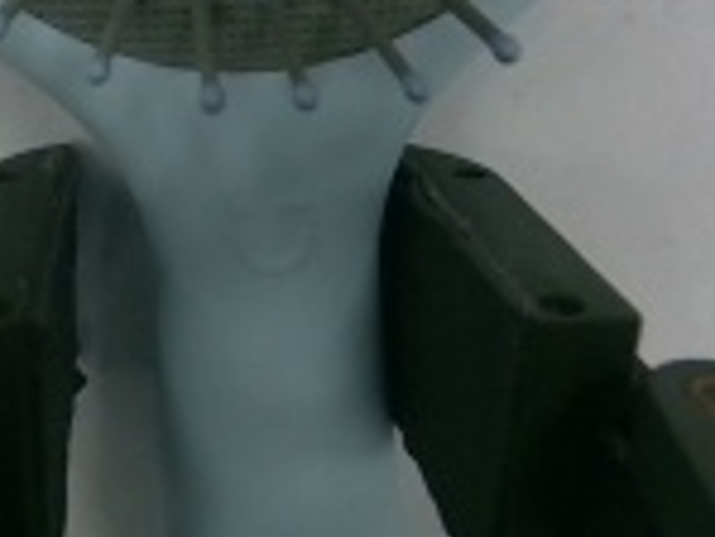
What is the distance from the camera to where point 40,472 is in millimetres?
70

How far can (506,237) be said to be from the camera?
0.083 metres

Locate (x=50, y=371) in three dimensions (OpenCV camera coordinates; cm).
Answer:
(-2.2, 0.7, 7.2)

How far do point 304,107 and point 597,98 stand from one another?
0.155 ft

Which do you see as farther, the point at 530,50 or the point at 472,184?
the point at 530,50

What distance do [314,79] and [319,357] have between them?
0.023m

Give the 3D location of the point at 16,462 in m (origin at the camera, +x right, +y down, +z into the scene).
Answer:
(-0.023, 0.013, 0.069)

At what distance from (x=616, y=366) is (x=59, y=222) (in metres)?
0.041

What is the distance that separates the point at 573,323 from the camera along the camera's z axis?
2.90 inches

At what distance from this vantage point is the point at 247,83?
80 mm

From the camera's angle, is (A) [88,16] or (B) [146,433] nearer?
(A) [88,16]

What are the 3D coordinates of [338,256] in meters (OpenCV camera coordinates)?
(-0.002, -0.001, 0.086)

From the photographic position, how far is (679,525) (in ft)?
0.216

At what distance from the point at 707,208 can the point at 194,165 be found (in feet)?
0.208

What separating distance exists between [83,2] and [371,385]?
0.131 feet

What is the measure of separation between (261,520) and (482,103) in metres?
0.050

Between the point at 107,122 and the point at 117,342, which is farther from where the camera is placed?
the point at 117,342

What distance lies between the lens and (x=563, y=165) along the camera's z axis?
11.7 centimetres

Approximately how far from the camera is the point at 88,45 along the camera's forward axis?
7.6 cm

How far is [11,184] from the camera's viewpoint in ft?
0.274

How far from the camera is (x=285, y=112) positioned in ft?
0.266
